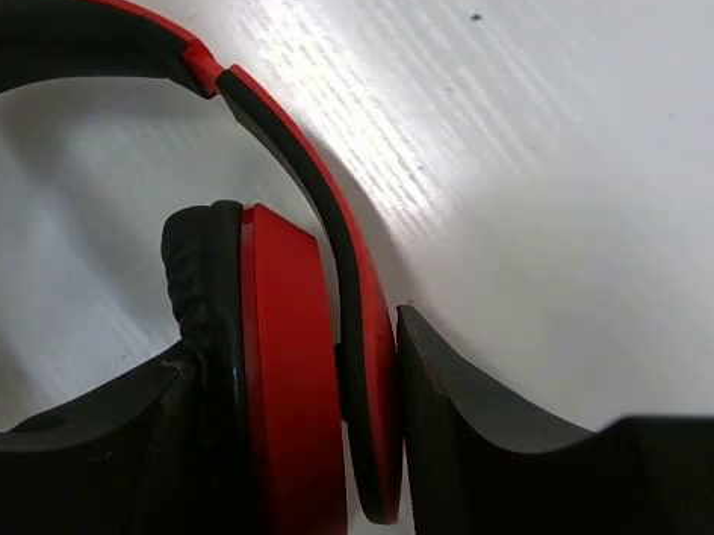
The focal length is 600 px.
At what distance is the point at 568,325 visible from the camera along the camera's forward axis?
16.9 cm

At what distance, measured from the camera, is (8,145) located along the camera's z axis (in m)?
0.194

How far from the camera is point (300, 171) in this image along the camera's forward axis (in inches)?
5.60

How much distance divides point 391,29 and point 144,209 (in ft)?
0.311

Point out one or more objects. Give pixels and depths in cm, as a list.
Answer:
- red headphones (345, 262): 13.7 cm
- headband (12, 27): 15.2 cm
- ear cup (292, 383): 11.2 cm

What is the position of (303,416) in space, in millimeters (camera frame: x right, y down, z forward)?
(-10, 28, 112)

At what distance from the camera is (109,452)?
6.7cm

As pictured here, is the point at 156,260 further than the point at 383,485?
Yes

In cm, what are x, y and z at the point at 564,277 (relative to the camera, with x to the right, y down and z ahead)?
(5.8, 0.3, 16.8)

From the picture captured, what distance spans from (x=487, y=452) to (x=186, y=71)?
0.131 meters

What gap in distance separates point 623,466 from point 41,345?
199 millimetres

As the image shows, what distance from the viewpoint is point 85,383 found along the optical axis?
194 mm

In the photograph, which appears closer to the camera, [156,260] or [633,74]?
[633,74]

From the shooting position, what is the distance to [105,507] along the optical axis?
2.61 inches

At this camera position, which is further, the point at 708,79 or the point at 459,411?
the point at 708,79

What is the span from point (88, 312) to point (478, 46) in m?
0.147

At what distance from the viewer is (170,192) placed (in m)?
0.186

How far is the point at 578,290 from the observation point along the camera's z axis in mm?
168
